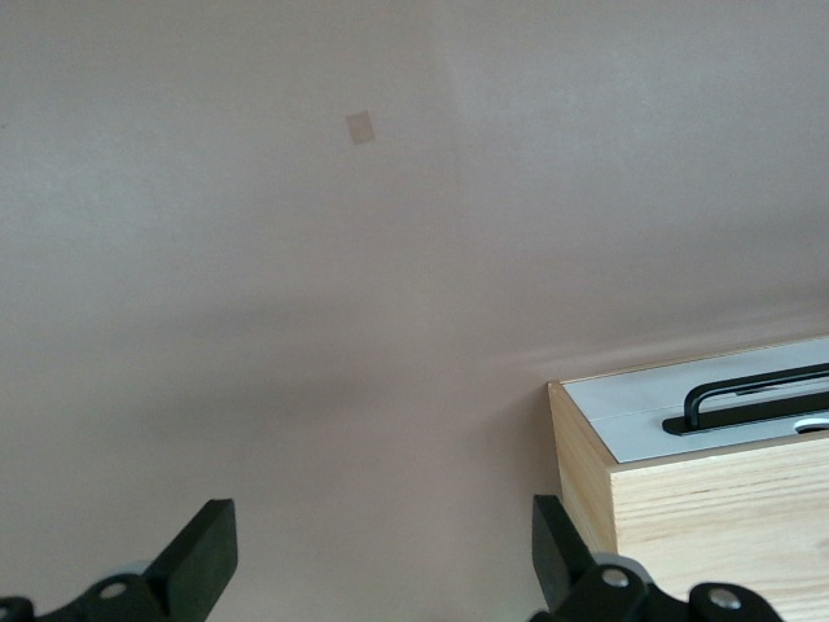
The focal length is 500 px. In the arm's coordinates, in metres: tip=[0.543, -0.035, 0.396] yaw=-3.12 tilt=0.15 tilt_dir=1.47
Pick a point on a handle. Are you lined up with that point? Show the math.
Handle: at (810, 404)
Spot straight below the gripper: (415, 287)
Gap right in the image ≈ 0.323 m
Gap up in the image ≈ -0.074 m
Image right, in the arm's axes = (cos(yaw), sin(yaw)) = (cos(-3.12), sin(-3.12)) = (-1.000, -0.022)
Image up, in the arm's axes = (-sin(yaw), cos(yaw)) = (0.022, -1.000)
Move = gap right × image right + gap up × image up = 0.323 × (-1.000, -0.022) + (-0.074) × (0.022, -1.000) = (-0.325, 0.067) m
Target = tip + move = (0.543, -0.035) + (-0.325, 0.067) = (0.218, 0.032) m
Length of the move = √((-0.325)² + 0.067²) = 0.332 m
Lined up (within 0.02 m)? 0.332 ≥ 0.02, so no
